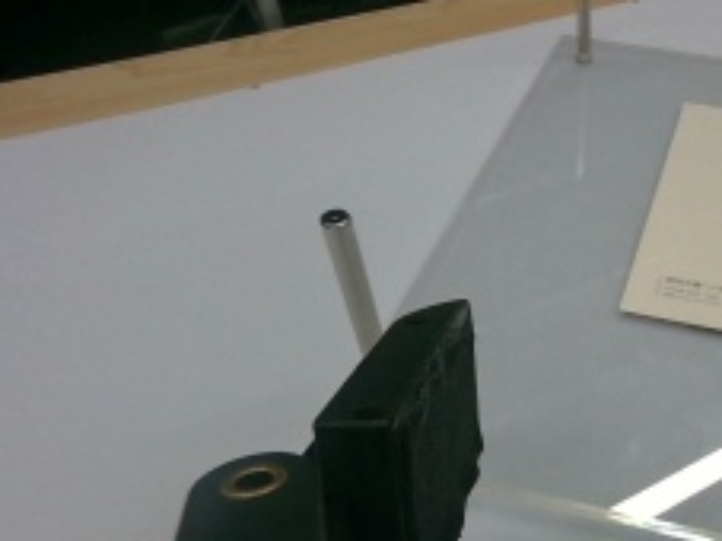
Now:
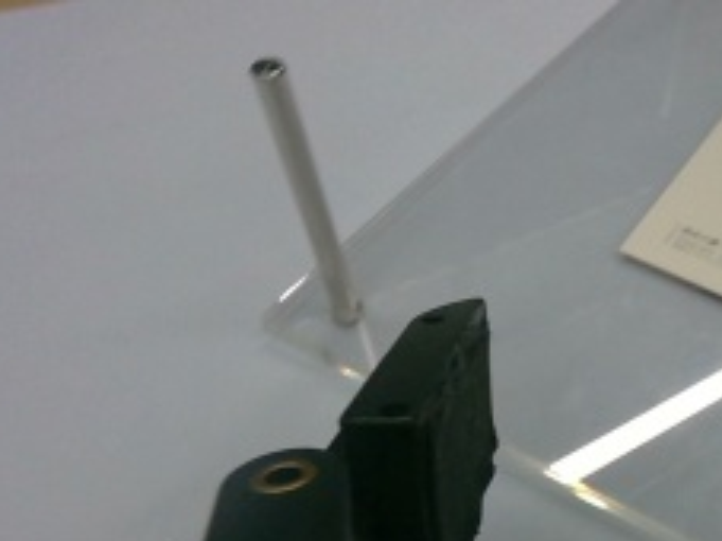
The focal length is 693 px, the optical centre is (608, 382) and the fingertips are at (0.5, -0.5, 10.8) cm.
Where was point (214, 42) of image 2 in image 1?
[230, 163]
